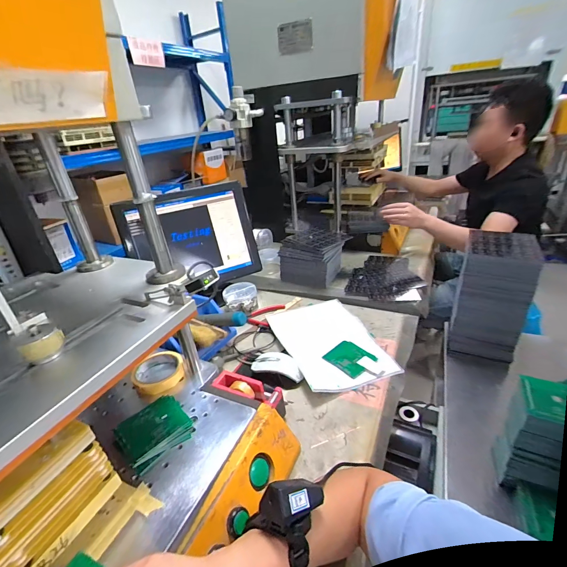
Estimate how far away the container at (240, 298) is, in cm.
90.6
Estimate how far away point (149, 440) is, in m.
0.472
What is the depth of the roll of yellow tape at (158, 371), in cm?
59.8
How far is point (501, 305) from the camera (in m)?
0.716
